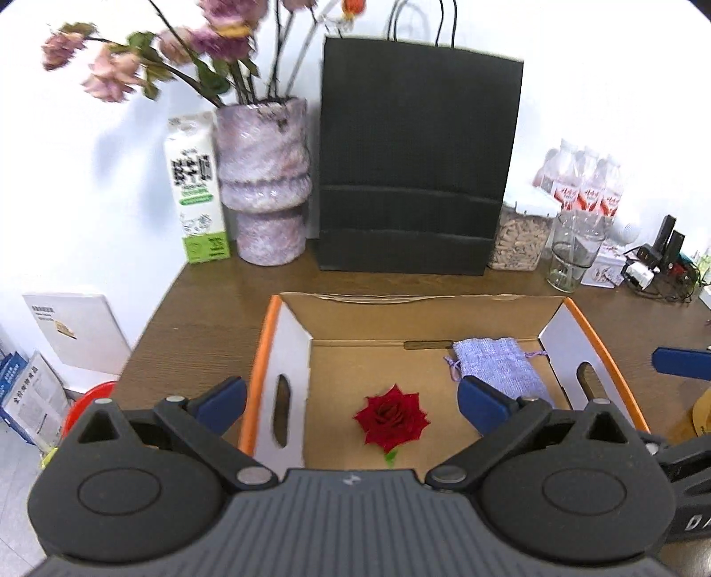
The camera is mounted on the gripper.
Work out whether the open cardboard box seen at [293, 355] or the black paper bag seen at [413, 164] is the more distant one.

black paper bag

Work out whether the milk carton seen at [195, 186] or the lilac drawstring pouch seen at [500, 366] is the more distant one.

milk carton

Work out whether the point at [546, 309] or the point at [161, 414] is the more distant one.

point at [546, 309]

